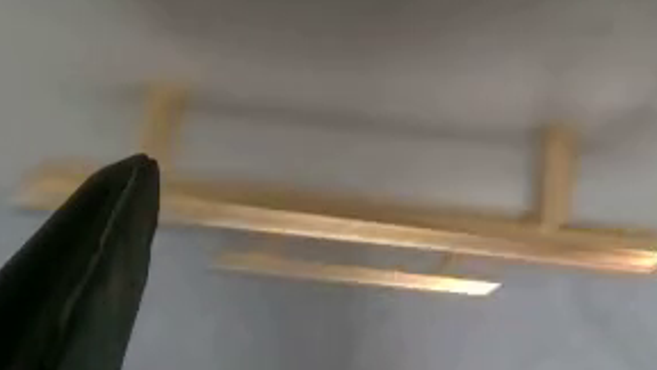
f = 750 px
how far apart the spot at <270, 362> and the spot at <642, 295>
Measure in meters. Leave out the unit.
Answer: 0.290
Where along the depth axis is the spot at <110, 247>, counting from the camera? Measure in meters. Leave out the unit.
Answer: 0.110
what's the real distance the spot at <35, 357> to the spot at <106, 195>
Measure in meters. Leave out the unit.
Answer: 0.032
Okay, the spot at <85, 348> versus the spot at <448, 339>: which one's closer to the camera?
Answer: spot at <85, 348>
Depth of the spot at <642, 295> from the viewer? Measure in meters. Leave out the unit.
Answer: 0.558
